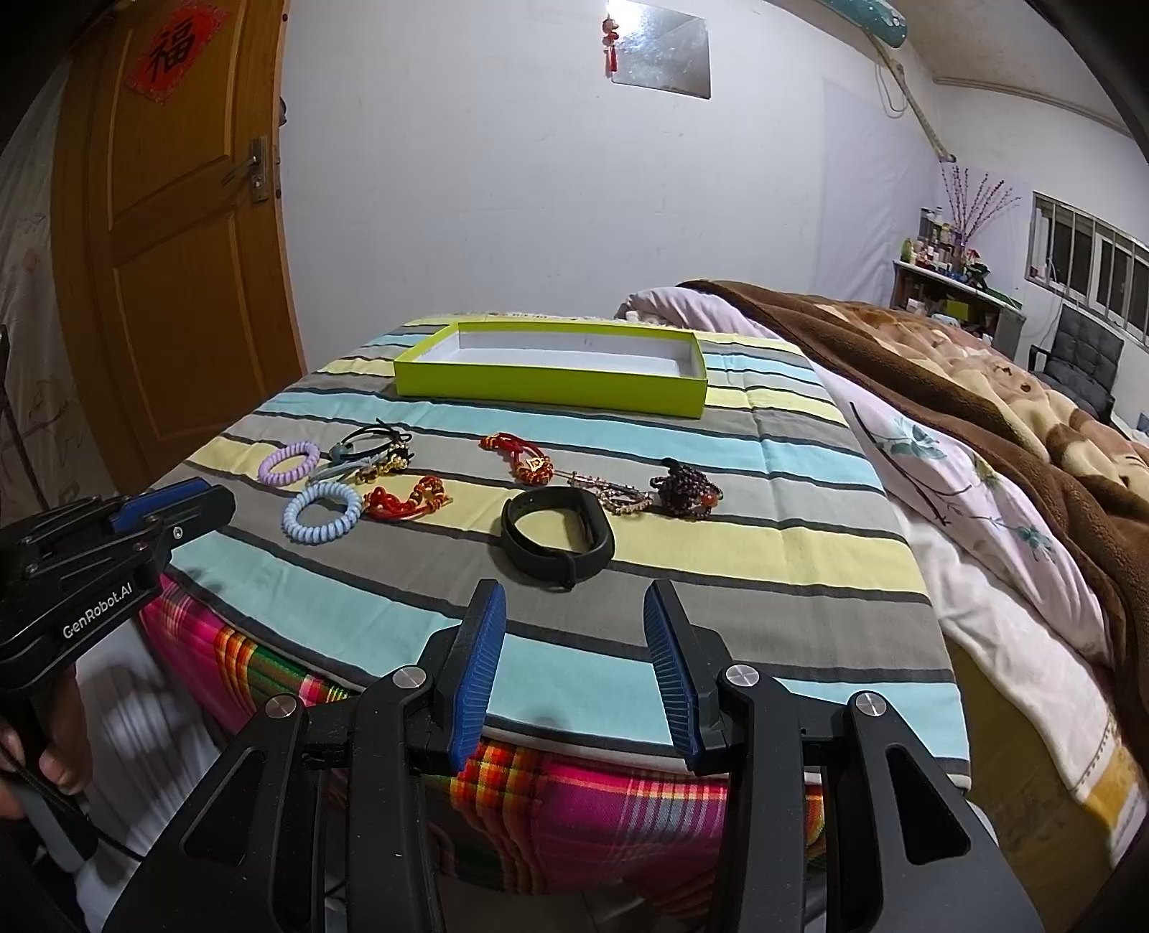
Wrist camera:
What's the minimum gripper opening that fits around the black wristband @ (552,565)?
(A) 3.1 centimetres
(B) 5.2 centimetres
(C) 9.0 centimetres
(B)
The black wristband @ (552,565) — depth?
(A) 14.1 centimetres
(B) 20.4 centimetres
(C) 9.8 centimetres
(B)
